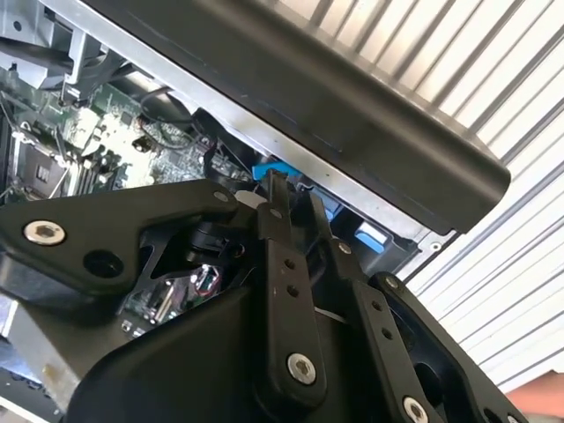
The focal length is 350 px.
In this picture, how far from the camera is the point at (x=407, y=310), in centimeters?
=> 10.8 centimeters
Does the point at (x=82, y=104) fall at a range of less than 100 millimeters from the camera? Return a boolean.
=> false
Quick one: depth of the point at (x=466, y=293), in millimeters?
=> 361 millimeters
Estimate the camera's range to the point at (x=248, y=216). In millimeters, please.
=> 119 millimeters
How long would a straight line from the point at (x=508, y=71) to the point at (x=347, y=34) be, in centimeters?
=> 12.5 centimeters
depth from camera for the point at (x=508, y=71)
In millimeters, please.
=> 262 millimeters
